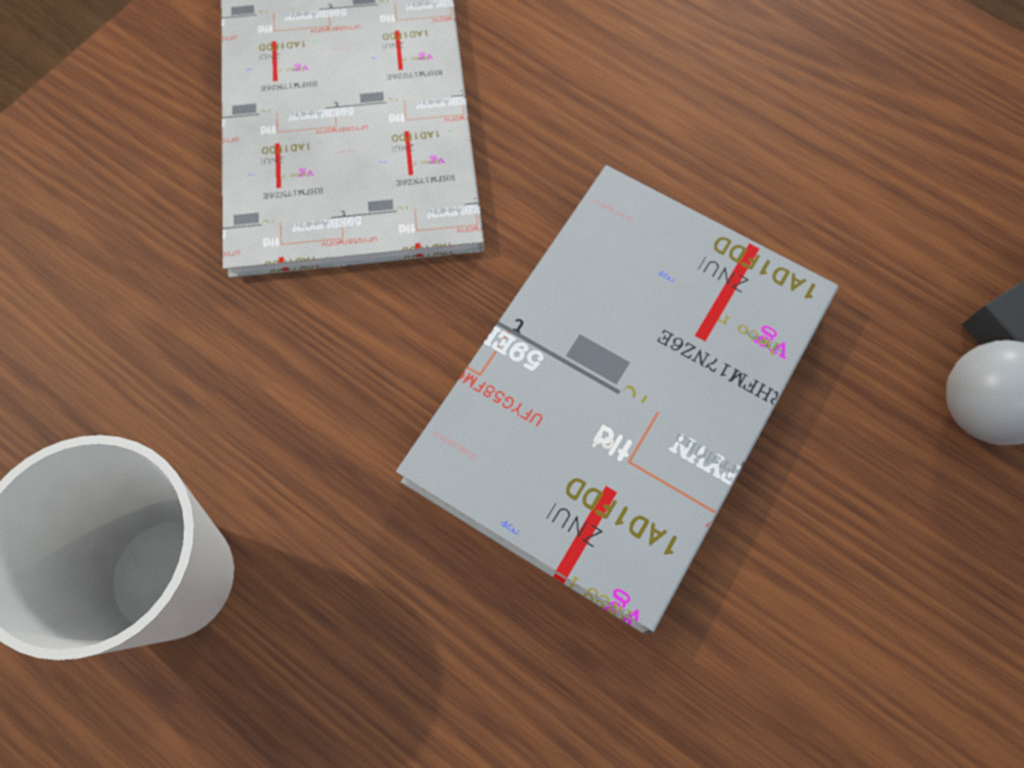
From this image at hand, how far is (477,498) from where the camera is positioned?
0.360m

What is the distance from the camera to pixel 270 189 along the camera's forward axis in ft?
1.391

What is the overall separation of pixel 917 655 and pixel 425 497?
0.222 metres

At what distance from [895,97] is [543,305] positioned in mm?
239

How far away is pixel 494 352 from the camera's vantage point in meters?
0.384

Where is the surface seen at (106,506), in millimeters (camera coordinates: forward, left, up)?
(339, 163, -49)

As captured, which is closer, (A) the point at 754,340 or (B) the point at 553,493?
(B) the point at 553,493

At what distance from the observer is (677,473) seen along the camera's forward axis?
14.36 inches

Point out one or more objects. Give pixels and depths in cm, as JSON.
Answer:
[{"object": "book", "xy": [620, 396], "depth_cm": 37.7}]

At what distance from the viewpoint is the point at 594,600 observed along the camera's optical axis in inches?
14.33

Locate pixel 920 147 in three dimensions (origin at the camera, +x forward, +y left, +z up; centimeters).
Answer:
(45.0, -21.8, 12.6)

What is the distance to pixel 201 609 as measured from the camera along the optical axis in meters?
0.330

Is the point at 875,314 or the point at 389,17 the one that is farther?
the point at 389,17

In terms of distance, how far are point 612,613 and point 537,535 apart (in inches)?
1.90

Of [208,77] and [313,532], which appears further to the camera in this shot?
[208,77]

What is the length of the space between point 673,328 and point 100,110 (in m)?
0.324

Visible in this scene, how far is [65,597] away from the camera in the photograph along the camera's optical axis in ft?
1.066

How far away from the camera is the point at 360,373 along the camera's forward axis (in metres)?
0.400
